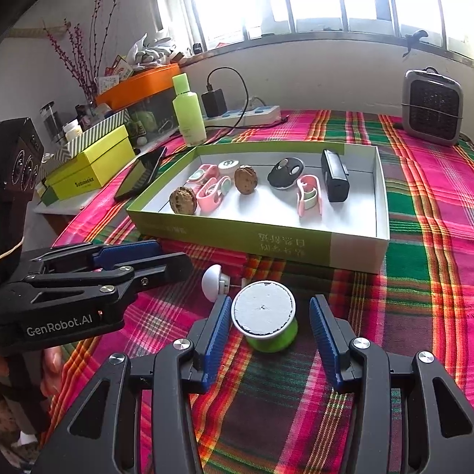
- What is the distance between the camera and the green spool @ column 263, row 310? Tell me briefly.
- Close to 112 mm.
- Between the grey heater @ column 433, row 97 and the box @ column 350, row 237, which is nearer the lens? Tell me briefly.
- Going with the box.
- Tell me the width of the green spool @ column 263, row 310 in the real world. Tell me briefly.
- Maybe 32 mm.
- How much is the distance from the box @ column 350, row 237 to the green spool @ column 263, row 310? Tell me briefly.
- About 68 mm, straight-line.
